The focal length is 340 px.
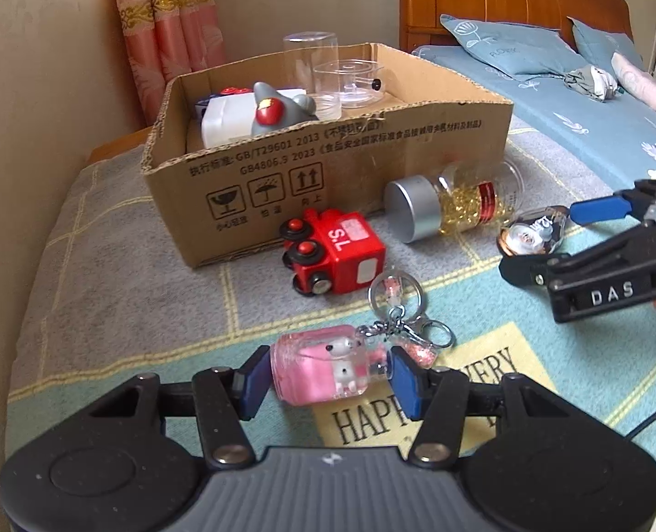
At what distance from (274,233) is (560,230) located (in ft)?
0.670

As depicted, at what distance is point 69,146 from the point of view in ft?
1.100

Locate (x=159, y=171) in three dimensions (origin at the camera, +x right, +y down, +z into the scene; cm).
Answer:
(-8.6, -4.8, 15.4)

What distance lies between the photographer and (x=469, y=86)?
0.785 feet

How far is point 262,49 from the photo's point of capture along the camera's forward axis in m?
1.127

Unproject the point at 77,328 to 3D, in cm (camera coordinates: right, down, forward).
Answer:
(-16.9, 4.1, 18.2)

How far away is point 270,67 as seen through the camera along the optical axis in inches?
13.71

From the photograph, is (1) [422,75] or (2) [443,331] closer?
(2) [443,331]

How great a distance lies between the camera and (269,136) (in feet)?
0.542

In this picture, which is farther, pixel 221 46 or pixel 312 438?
pixel 221 46

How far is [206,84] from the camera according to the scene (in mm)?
333

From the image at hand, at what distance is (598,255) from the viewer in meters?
0.128

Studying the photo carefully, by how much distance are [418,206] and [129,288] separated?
0.630 ft

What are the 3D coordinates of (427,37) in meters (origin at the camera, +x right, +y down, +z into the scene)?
(0.382, -0.891, 1.067)

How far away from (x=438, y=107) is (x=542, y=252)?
4.58 inches

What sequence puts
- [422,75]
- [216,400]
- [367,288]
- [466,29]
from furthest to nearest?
1. [466,29]
2. [422,75]
3. [367,288]
4. [216,400]

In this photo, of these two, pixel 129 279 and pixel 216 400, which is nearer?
pixel 216 400

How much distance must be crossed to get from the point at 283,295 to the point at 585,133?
0.811 m

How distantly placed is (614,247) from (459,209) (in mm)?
97

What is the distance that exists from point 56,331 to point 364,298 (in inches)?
8.37

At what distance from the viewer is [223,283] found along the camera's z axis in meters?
0.202

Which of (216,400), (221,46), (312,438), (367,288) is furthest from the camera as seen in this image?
(221,46)

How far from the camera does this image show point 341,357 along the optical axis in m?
0.129
